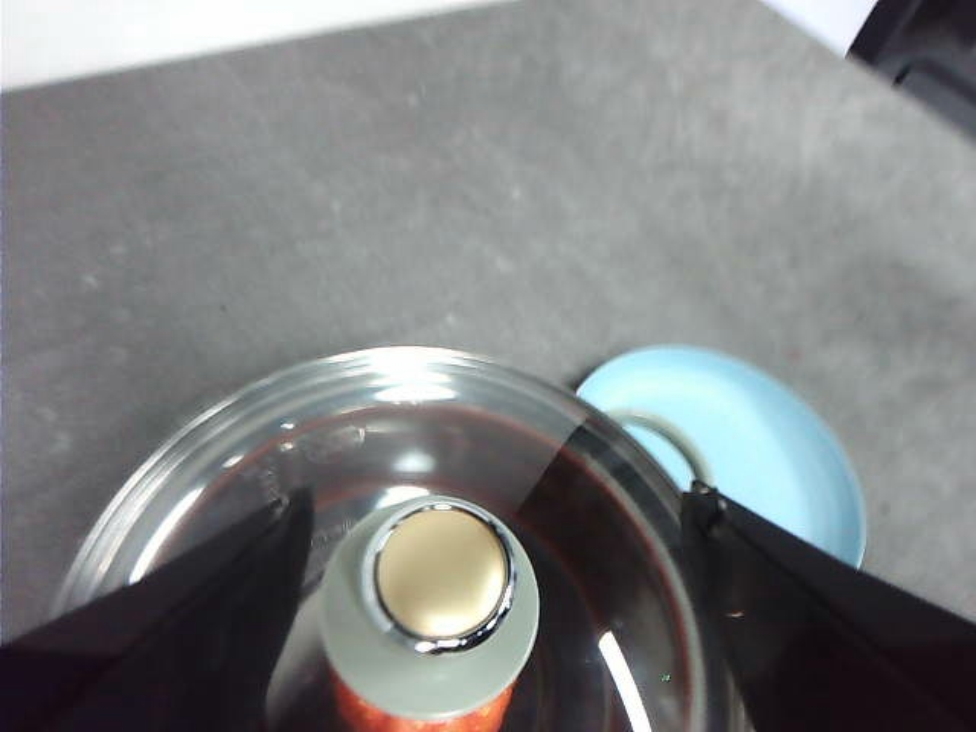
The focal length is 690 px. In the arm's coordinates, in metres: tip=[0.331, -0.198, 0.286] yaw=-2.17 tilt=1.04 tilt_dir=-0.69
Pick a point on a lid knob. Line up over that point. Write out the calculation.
Lid knob: at (439, 587)
Going straight down, the gripper lands at: (456, 638)
Error right in the image ~ -0.005 m
Error up in the image ~ 0.013 m
Image right, in the arm's axes = (cos(yaw), sin(yaw)) = (cos(-2.17), sin(-2.17)) = (-0.564, -0.826)
Image up, in the arm's axes = (-sin(yaw), cos(yaw)) = (0.826, -0.564)
Move = error right * image right + error up * image up = -0.005 * (-0.564, -0.826) + 0.013 * (0.826, -0.564) = (0.014, -0.003) m
Target = tip + move = (0.331, -0.198) + (0.014, -0.003) = (0.345, -0.201) m
Distance to move = sqrt(0.014**2 + (-0.003)**2) = 0.014 m
Lined up already (within 0.02 m)? 0.014 < 0.02, so yes
